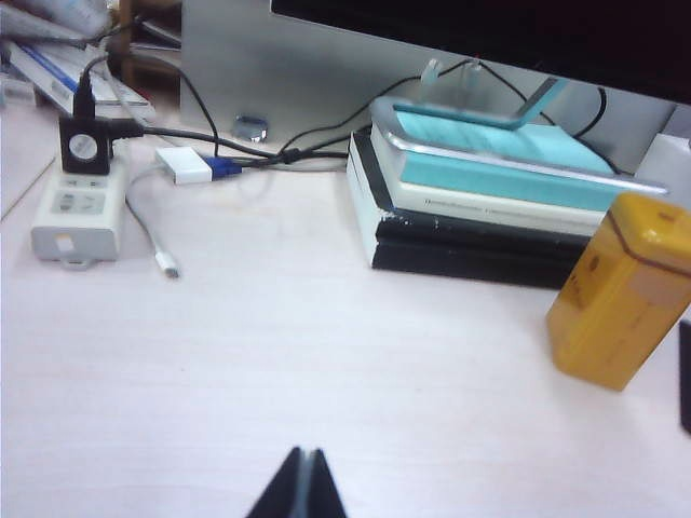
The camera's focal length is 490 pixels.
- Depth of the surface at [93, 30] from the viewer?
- Somewhere near 63.6 cm.
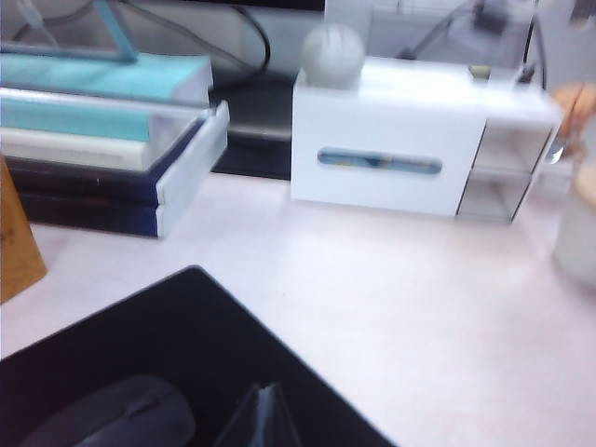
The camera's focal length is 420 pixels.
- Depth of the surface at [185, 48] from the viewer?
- Somewhere near 55.6 cm.
